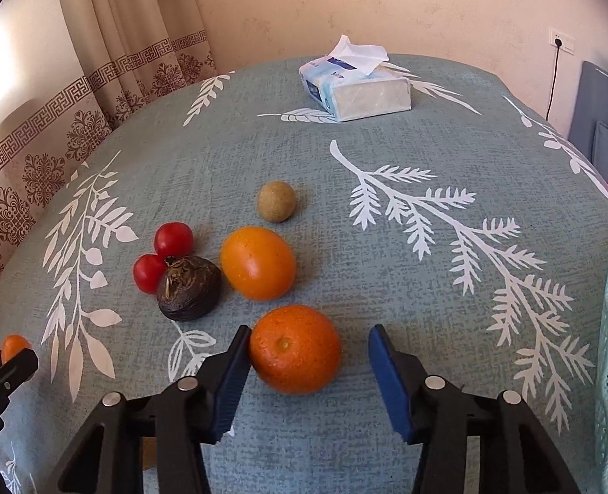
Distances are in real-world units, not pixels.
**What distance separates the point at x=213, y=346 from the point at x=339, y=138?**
about 199mm

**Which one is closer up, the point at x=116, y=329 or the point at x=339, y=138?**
the point at x=116, y=329

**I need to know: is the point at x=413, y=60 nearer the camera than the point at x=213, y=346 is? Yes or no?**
no

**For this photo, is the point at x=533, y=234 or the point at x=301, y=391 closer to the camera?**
the point at x=301, y=391

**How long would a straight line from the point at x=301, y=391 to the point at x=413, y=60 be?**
about 492mm

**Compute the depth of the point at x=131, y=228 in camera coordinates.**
about 214mm

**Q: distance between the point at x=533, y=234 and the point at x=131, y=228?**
about 327mm

